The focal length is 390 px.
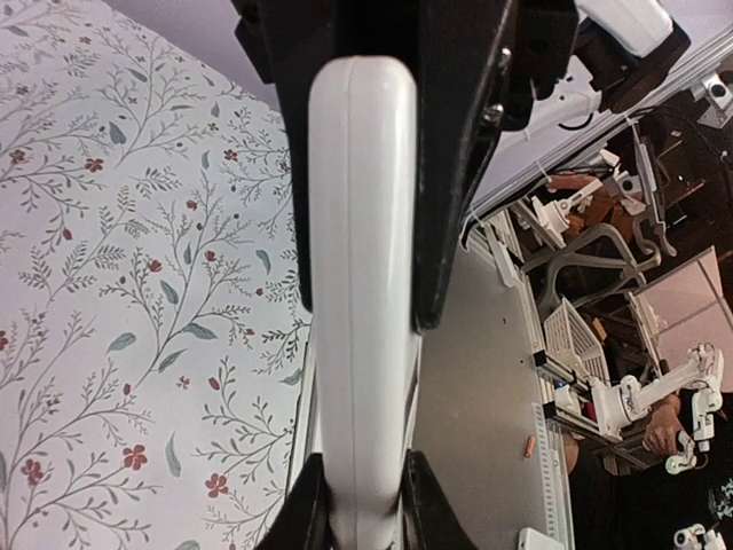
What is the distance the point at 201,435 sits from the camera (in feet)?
0.832

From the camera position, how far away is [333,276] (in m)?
0.062

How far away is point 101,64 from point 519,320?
2.653ft

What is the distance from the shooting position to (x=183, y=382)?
266 millimetres

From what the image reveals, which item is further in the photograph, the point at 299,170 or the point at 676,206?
the point at 676,206

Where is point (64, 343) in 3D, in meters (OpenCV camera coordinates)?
(-0.207, 0.051, 0.214)

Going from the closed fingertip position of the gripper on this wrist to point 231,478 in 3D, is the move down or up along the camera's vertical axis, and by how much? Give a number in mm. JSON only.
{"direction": "down", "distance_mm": 103}

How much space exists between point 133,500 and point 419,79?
0.279 metres

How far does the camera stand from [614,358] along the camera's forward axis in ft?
9.082

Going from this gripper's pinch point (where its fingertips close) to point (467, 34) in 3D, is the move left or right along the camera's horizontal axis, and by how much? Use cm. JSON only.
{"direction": "right", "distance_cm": 2.0}

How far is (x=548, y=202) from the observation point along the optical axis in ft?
4.091

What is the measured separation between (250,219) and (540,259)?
155.9 cm

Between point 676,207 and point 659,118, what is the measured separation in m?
4.401

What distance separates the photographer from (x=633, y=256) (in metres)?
1.475

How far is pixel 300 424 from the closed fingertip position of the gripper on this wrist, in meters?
0.244

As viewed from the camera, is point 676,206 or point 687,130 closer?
point 687,130

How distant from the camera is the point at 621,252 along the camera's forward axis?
4.685 ft

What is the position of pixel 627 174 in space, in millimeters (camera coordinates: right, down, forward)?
(560, -200, 684)

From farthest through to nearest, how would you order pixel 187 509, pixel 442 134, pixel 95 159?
pixel 95 159 > pixel 187 509 > pixel 442 134

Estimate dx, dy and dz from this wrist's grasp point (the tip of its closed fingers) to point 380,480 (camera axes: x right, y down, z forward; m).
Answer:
(0.003, -0.011, -0.023)

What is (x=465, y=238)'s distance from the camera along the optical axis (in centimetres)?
72.7

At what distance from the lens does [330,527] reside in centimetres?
7.4

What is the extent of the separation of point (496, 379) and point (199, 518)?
474mm

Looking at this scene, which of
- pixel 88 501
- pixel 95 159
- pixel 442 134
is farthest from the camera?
pixel 95 159

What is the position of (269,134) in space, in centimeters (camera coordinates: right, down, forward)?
(-12.4, -17.8, 48.7)

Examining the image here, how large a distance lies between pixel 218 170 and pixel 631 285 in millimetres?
1891

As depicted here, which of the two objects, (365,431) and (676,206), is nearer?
(365,431)
